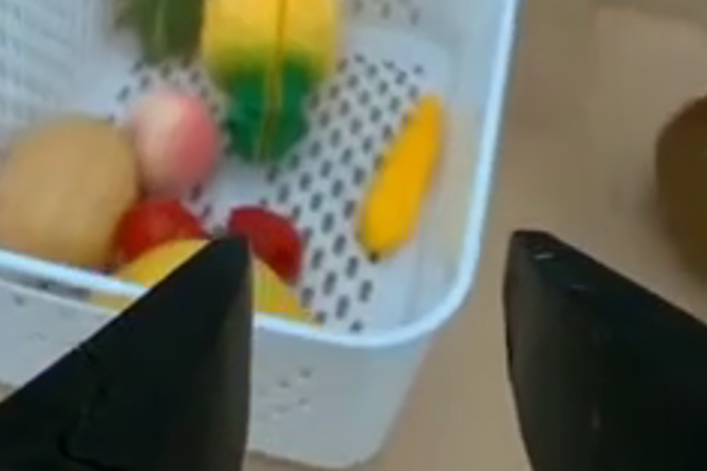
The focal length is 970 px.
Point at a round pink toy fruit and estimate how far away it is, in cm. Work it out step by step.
Position in the image: (175, 124)
Endpoints: (175, 91), (175, 193)
Size in the image = 193 - 91 = 102 px
Physical size ≈ 3.1 cm
Depth = focal length * physical size / size in the image = 970 * 3.1 / 102 = 29.5 cm
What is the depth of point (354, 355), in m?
0.189
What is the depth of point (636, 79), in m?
0.358
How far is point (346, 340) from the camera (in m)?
0.185
